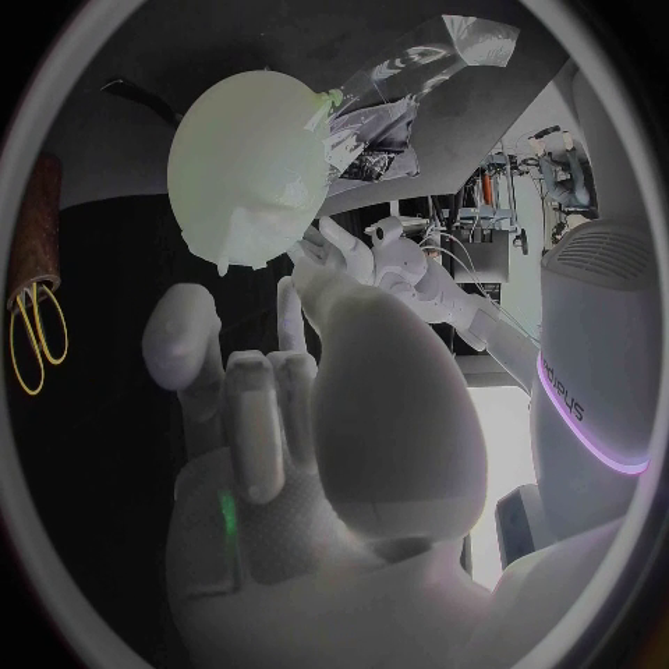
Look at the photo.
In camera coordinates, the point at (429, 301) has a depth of 33.8 centimeters.
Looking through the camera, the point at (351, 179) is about 36.9 centimeters away.
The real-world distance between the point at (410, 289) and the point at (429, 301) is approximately 5.3 centimeters.
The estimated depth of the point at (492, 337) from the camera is 39.0 centimeters.
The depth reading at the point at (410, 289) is 32.4 centimeters.
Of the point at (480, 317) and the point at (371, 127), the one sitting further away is the point at (480, 317).
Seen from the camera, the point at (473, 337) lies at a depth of 41.6 centimeters.
